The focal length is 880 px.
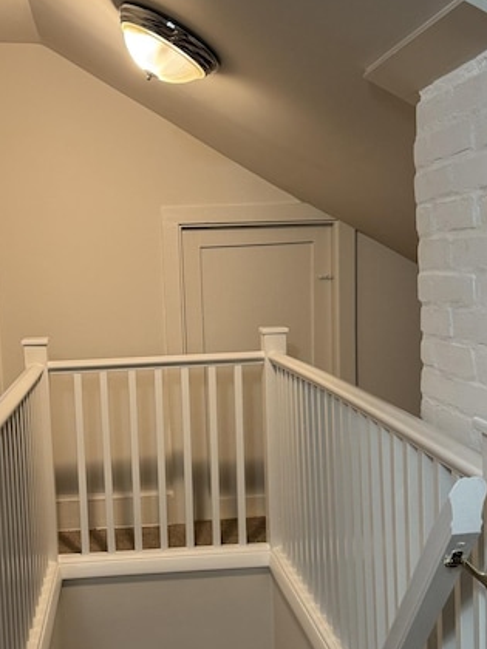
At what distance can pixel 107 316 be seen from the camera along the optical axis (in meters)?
4.15

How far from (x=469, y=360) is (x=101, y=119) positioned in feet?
8.60

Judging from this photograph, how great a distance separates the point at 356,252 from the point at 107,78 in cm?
143

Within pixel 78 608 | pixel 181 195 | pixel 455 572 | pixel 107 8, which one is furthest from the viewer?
pixel 181 195

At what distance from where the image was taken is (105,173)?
13.5 ft

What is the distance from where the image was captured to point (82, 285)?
4.12m

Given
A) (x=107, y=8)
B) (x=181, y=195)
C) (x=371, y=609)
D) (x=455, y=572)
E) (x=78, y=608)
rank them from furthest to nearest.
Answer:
(x=181, y=195), (x=78, y=608), (x=107, y=8), (x=371, y=609), (x=455, y=572)

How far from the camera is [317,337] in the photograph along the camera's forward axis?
4.39m

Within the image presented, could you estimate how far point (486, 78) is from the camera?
182cm

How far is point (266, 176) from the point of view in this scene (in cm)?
418

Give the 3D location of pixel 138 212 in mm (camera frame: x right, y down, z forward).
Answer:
(-495, -523, 4153)

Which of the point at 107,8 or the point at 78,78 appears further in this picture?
the point at 78,78

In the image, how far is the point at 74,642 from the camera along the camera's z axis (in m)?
3.51

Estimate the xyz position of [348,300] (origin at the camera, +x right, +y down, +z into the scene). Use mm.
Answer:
(504, -113, 4362)

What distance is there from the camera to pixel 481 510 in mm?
1392

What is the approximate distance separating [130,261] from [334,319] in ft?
3.39

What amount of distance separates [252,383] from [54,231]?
1.18m

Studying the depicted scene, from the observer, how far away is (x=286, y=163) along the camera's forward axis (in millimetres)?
3672

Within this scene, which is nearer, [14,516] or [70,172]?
[14,516]

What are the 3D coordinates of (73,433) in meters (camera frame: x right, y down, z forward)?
(-0.80, 0.51, 4.10)

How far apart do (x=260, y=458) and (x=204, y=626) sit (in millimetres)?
947

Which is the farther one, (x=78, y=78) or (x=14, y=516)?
(x=78, y=78)

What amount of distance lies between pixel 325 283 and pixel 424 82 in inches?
91.9
